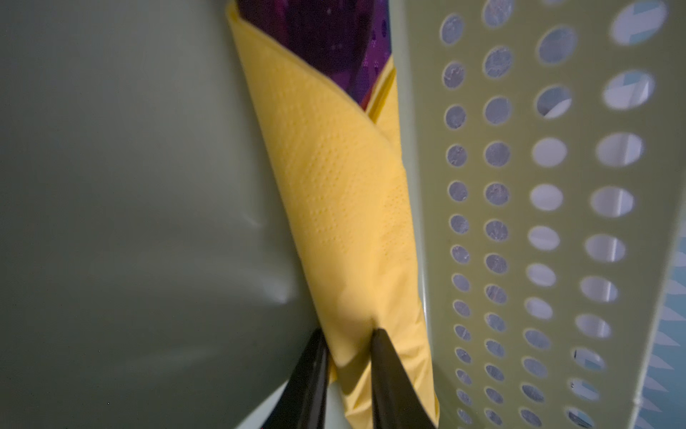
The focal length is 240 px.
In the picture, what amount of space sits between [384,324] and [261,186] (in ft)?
0.21

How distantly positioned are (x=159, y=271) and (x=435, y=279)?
124 millimetres

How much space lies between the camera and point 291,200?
68 mm

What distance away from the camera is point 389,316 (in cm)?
9.2

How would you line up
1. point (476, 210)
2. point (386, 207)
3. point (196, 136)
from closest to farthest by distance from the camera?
point (196, 136) < point (386, 207) < point (476, 210)

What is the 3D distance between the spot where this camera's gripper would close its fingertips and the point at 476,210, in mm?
78

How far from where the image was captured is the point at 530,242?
0.10 meters

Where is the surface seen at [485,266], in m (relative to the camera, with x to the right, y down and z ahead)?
(0.064, 0.026, 0.112)

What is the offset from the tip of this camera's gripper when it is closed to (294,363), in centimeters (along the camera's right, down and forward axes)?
(-1.8, 0.1, -0.9)

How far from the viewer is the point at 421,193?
0.404 feet

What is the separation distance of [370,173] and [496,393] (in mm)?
137

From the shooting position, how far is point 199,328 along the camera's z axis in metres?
0.07

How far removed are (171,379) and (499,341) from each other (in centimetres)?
13.4

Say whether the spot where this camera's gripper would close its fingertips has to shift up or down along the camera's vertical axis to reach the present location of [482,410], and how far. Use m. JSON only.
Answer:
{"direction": "down", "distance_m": 0.058}

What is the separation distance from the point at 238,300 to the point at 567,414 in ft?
0.48

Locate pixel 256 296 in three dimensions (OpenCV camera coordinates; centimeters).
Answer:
(-2.8, 2.5, 7.4)

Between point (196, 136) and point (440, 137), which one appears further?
point (440, 137)

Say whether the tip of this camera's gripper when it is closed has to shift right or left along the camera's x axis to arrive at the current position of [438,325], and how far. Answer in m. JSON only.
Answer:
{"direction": "right", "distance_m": 0.055}

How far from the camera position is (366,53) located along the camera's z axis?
0.253 feet

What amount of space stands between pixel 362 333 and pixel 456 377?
10.2 centimetres

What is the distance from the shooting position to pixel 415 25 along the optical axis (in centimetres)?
10.0

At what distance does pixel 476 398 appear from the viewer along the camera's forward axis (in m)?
0.14

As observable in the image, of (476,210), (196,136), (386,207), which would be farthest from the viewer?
(476,210)

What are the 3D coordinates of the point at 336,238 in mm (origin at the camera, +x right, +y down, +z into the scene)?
(-3, 9, 72)

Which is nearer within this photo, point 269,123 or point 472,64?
point 269,123

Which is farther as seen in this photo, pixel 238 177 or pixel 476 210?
pixel 476 210

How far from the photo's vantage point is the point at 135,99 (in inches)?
1.98
